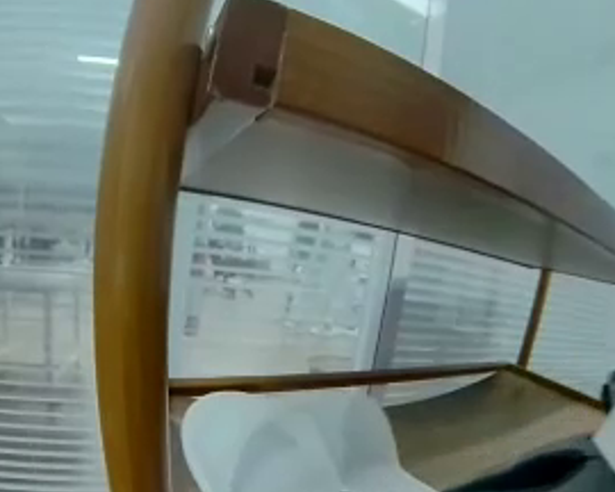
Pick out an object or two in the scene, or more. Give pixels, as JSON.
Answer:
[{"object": "slippers", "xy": [269, 440]}]

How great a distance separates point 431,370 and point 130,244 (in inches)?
20.33

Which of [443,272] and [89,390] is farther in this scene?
[443,272]

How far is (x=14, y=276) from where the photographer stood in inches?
15.46

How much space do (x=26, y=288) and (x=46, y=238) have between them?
75 mm

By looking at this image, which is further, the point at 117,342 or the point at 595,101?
the point at 595,101

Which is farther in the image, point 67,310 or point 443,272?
point 443,272

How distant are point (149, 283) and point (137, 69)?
0.050m

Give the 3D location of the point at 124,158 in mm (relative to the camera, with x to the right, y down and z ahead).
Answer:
(-41, -21, 75)

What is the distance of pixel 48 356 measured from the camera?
40.3 cm

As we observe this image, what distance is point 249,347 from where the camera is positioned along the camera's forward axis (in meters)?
0.499

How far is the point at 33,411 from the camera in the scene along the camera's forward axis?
391 millimetres

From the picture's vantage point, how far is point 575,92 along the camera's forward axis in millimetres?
708

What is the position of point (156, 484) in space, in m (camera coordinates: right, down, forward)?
(-0.045, 0.066, 0.078)

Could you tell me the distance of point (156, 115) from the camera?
7.6 centimetres

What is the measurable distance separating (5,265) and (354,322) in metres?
0.522

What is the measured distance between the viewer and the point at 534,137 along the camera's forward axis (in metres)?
0.662

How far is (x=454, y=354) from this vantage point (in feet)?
2.015
